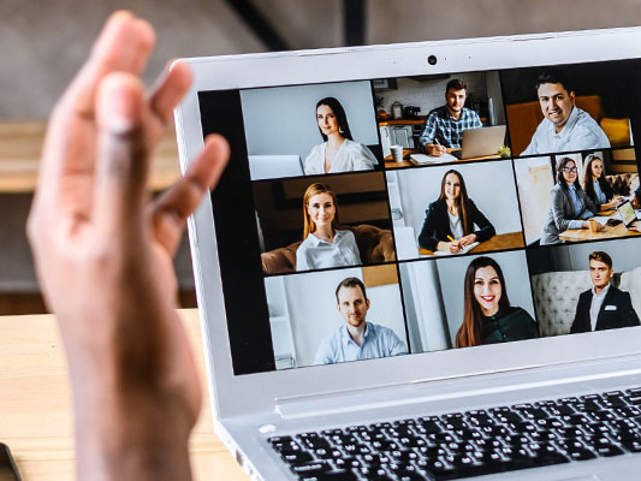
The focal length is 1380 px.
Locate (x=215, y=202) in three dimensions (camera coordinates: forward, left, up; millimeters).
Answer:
(878, 65, 24)

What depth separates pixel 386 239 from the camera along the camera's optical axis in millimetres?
888

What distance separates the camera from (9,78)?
2791 mm

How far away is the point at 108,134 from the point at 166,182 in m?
1.77

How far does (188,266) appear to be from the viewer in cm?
290

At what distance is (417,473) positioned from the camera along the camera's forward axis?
0.75 metres

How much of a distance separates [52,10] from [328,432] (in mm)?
2060

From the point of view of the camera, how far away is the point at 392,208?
89 centimetres

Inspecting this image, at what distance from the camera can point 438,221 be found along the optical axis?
0.89m

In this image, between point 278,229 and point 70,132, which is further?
point 278,229

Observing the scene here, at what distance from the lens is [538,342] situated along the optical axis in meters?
0.90

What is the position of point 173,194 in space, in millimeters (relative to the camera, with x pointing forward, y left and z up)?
(574, 59, 19)

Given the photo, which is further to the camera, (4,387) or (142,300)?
(4,387)

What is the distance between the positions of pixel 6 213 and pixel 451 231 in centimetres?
217

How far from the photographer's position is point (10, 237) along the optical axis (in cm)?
295

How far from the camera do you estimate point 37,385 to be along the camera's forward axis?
0.98 meters

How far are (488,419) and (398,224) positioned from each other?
144 millimetres

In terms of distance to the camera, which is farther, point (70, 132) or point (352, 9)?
point (352, 9)

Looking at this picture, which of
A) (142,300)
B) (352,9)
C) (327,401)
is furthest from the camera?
(352,9)

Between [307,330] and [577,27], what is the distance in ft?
6.39

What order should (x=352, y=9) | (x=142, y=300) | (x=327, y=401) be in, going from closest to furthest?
(x=142, y=300) → (x=327, y=401) → (x=352, y=9)

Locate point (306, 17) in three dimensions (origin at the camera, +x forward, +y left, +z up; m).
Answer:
(2.73, 0.03, 0.44)

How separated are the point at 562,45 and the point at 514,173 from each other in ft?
0.33
